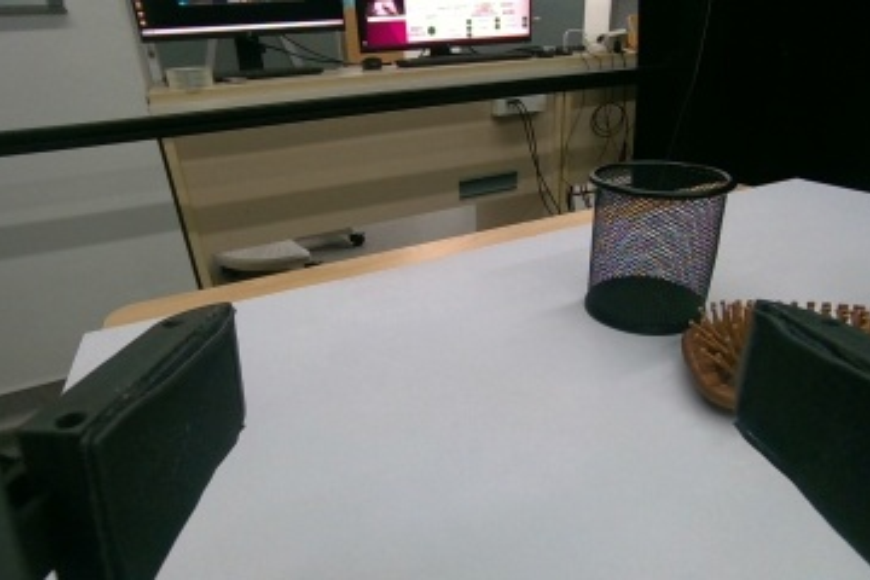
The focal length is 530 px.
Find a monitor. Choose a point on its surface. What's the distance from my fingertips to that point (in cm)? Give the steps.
Where the fingertips would meet: at (475, 324), depth ≈ 11.4 cm
Monitor: at (402, 25), depth ≈ 170.4 cm
Ahead = object depth - fingertip depth = 170.4 - 11.4 = 159.0 cm
Right of the fingertips ≈ -10.4 cm
Down from the fingertips ≈ -87.2 cm
Distance = √(ahead² + right² + down²) = √(159.0² + (-10.4)² + (-87.2)²) = 181.6 cm
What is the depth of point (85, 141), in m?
0.96
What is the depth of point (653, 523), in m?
0.22
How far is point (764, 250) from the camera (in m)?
0.47
